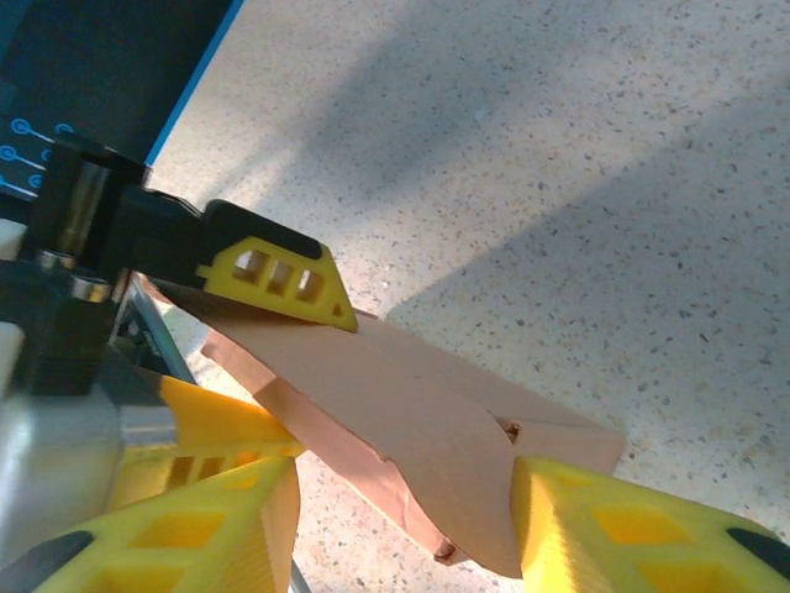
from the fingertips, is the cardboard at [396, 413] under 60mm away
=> Yes.
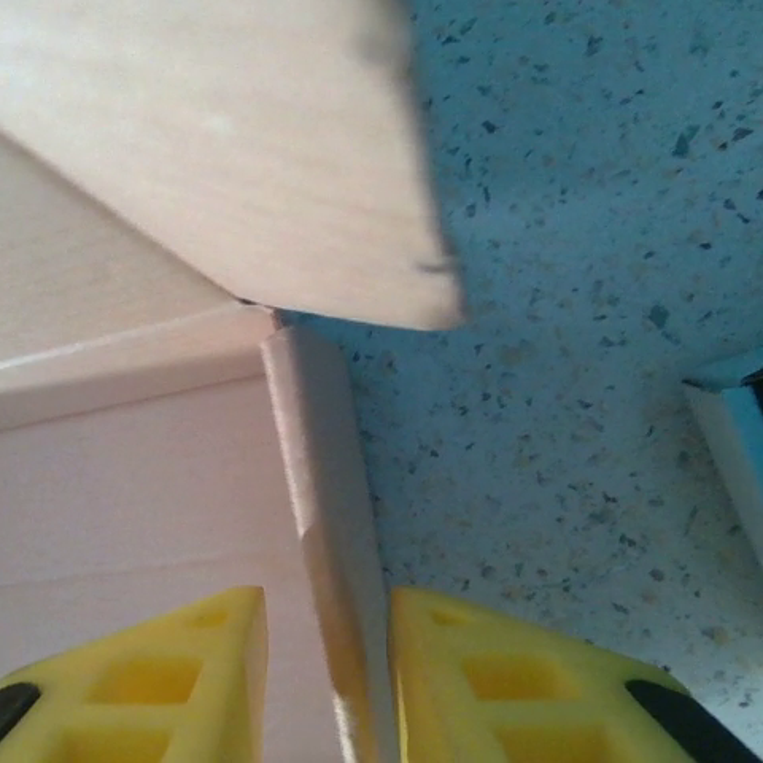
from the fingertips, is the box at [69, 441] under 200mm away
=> Yes.
